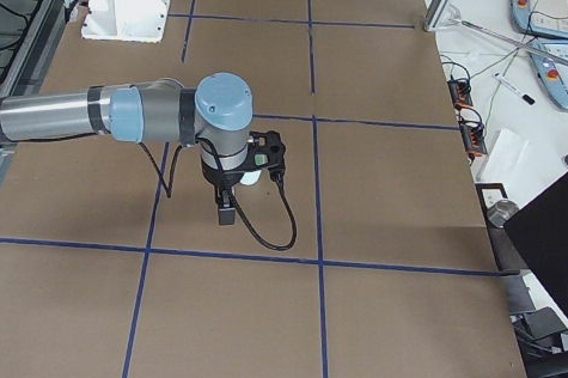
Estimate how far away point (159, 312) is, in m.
0.947
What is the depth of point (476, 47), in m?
1.553
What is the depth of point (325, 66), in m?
1.358
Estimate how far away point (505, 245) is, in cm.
105.4
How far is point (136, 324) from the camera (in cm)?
93.3
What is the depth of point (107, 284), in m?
0.981
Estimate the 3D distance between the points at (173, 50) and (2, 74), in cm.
135.1
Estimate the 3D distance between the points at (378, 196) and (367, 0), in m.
0.757
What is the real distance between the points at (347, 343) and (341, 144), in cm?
49.5
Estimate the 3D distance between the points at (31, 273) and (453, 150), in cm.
109.7
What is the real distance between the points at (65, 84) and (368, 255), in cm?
96.2
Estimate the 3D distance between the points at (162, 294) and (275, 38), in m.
0.848
